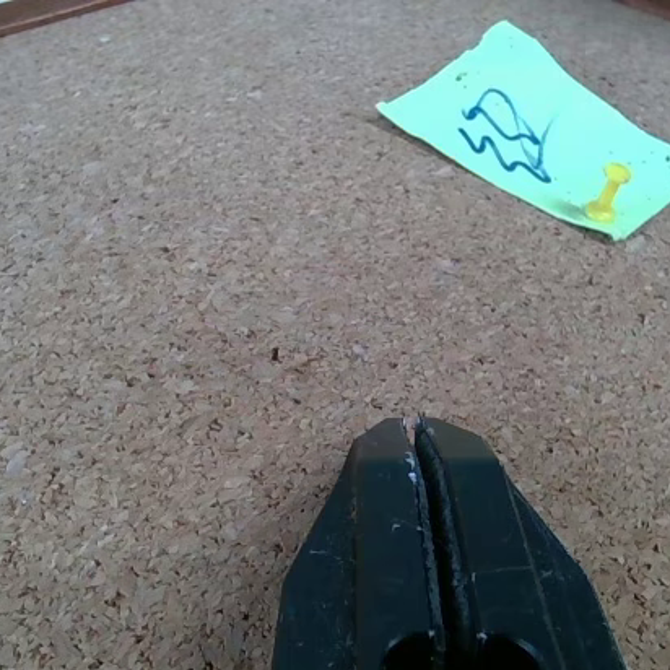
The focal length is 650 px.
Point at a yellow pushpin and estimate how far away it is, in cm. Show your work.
Position in the image: (610, 192)
Edge pixels: (597, 220), (619, 164)
Size in pixels = sqrt((619 - 597)**2 + (220 - 164)**2) = 60 px
Actual size ~ 1.4 cm
Depth = focal length * actual size / size in pixels = 650 * 1.4 / 60 = 15.2 cm
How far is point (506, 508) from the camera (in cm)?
7.3
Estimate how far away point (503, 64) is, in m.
0.189
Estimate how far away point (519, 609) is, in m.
0.061
